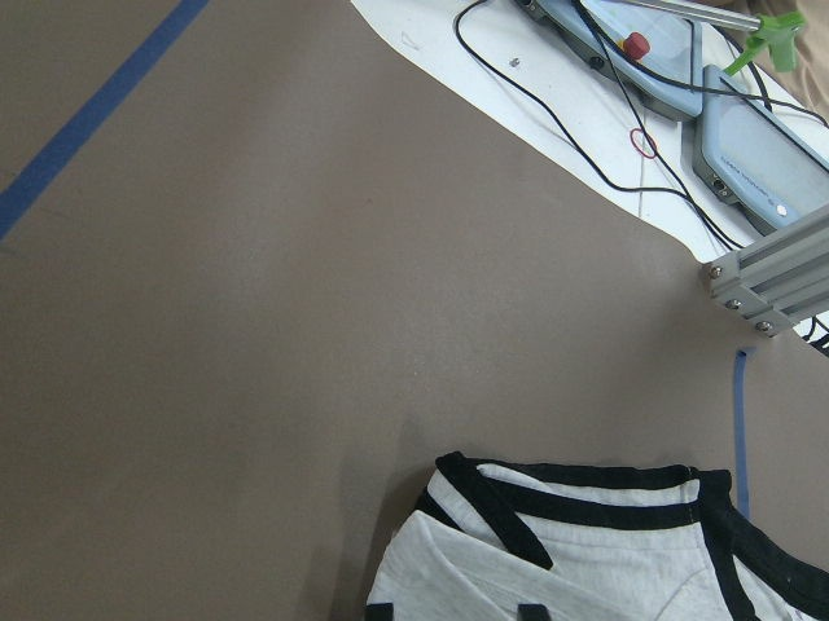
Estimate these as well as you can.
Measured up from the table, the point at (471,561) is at 2.4 cm.
